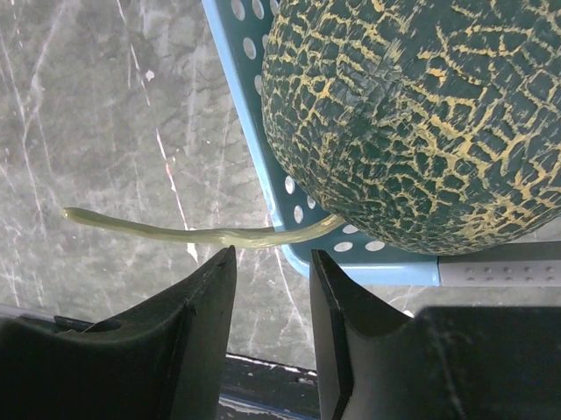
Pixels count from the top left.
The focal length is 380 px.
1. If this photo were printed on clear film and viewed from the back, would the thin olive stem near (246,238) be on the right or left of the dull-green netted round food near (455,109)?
right
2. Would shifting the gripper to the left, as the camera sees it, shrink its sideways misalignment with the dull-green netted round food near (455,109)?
no
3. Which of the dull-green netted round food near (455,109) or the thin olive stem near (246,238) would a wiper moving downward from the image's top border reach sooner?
the dull-green netted round food
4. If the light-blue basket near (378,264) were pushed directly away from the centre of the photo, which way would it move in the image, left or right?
right
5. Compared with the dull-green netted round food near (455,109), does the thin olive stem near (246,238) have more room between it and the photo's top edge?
yes
